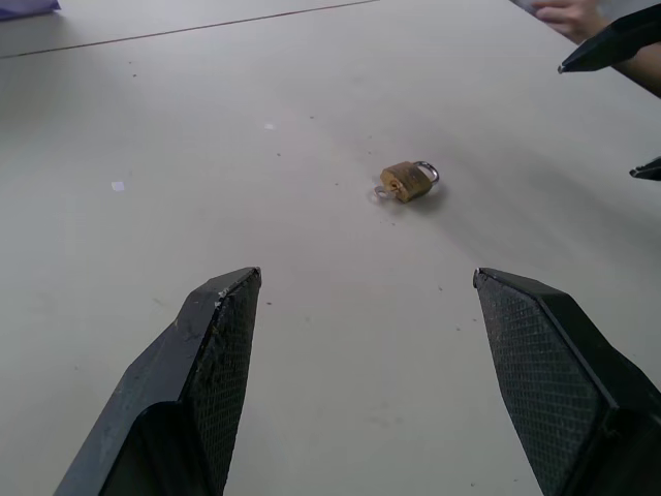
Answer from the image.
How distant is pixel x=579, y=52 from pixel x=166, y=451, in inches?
12.5 inches.
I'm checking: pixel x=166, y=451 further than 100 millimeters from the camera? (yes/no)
No.
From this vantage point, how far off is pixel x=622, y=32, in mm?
240 millimeters.
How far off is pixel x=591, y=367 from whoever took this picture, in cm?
6.2 centimeters.
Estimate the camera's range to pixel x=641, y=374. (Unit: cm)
6.2 centimeters.
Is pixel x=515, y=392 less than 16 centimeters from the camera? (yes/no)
Yes.
